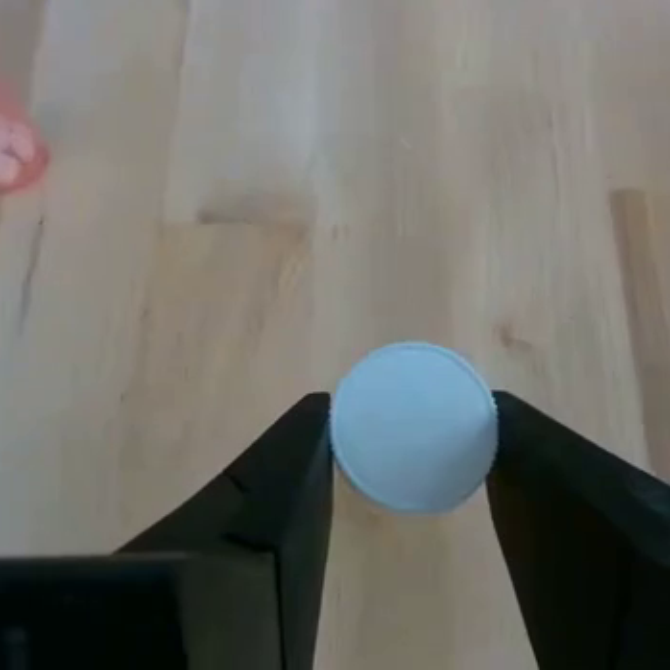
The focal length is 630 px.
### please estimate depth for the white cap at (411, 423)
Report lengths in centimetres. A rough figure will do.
It's roughly 9 centimetres from the lens.

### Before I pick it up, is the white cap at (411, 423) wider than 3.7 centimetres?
no

